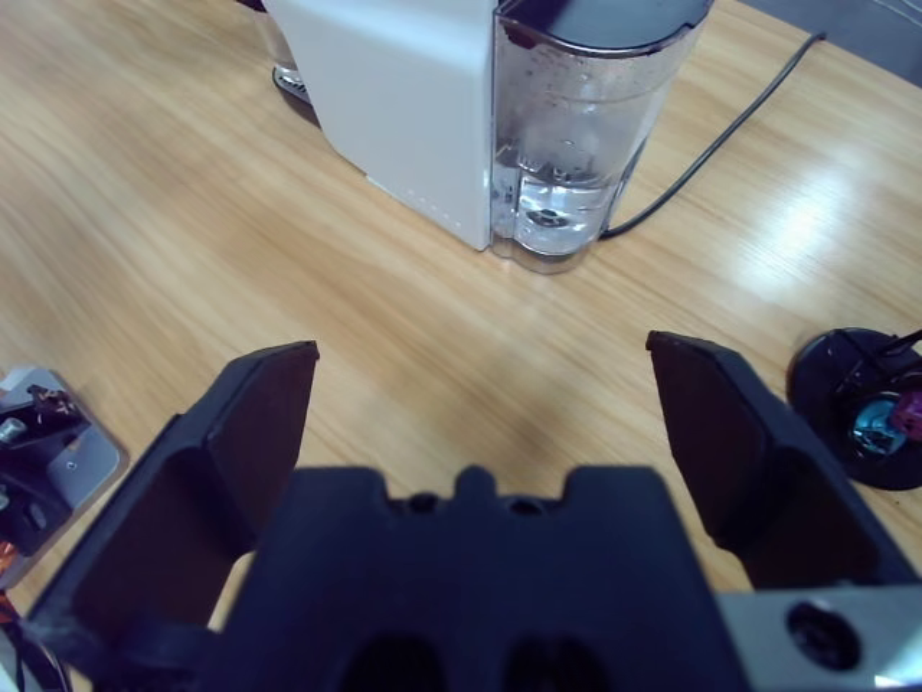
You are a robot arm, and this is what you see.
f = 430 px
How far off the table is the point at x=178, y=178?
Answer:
0.0 centimeters
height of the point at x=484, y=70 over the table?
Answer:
14.2 centimeters
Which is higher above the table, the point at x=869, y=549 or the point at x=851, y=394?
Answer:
the point at x=869, y=549
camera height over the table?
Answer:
28.0 centimeters
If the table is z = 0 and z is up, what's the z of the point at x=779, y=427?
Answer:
20.6 centimeters
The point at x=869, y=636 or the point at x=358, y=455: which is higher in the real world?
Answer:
the point at x=869, y=636
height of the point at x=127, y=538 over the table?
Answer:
21.5 centimeters
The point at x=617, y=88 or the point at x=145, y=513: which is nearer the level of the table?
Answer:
the point at x=617, y=88
